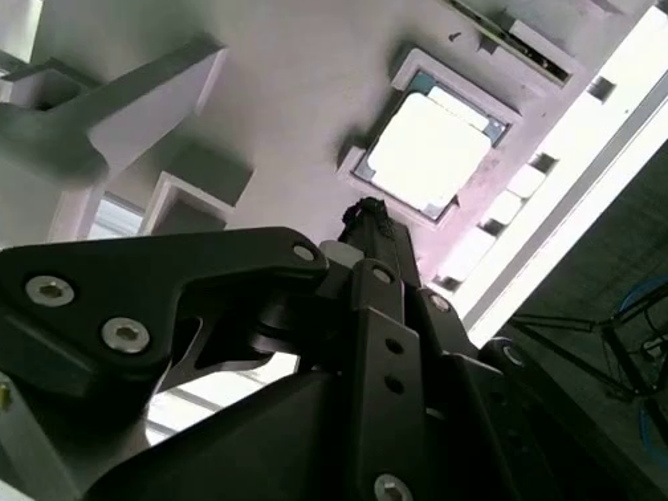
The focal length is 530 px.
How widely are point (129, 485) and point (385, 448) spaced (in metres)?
0.032

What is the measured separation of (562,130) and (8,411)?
240 mm

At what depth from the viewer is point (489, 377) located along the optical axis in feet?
0.316

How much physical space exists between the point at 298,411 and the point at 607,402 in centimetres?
155.3

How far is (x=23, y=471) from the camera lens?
7.3 centimetres

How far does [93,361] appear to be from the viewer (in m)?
0.068

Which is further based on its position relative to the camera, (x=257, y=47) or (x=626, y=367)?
(x=626, y=367)

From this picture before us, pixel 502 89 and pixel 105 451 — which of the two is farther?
pixel 502 89

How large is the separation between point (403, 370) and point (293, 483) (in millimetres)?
30

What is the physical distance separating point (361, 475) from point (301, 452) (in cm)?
1.1

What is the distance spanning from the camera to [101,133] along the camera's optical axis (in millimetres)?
134

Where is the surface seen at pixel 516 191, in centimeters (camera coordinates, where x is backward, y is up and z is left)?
(-25.9, 2.9, -9.0)

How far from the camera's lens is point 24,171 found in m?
0.111

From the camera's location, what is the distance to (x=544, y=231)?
269 millimetres

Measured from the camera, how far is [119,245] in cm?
9.0

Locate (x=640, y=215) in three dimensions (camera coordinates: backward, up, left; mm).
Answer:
(-1154, 78, -682)

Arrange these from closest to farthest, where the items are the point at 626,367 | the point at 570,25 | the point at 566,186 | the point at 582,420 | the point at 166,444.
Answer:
the point at 166,444, the point at 582,420, the point at 570,25, the point at 566,186, the point at 626,367

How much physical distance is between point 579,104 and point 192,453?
0.233 metres

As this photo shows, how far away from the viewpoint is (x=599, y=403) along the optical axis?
1.390 meters

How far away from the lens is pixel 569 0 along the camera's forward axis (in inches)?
8.33

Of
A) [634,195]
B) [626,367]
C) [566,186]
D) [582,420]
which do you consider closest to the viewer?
[582,420]

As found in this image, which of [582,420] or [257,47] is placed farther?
[257,47]

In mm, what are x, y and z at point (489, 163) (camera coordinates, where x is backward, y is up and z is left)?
(-245, 40, -73)
